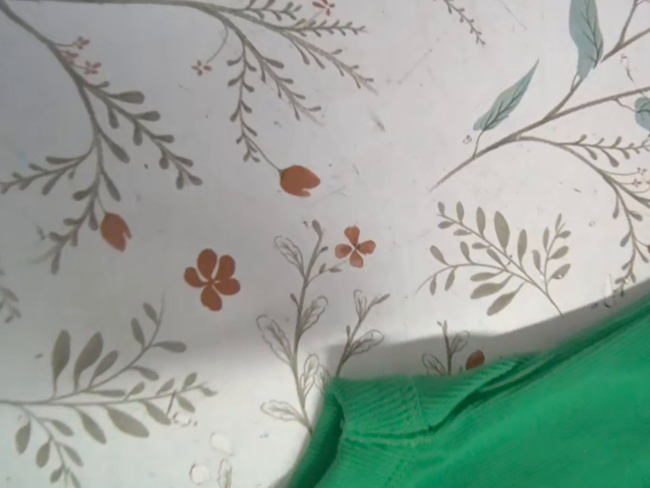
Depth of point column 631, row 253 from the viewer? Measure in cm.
About 14.3 cm from the camera.
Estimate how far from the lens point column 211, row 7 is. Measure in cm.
I'd say 14.1 cm.
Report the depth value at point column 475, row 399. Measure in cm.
I'd estimate 13.6 cm.
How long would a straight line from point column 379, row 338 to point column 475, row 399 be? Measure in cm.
3.7 cm
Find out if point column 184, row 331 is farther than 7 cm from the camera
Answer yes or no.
yes
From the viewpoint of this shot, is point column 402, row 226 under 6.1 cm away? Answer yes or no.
no
